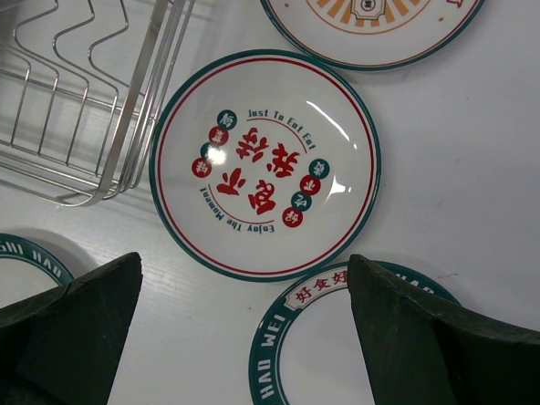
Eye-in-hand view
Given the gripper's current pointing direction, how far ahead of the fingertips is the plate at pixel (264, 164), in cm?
16.5 cm
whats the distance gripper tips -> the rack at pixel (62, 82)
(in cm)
30.9 cm
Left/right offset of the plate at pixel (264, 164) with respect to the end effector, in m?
right by 0.013 m
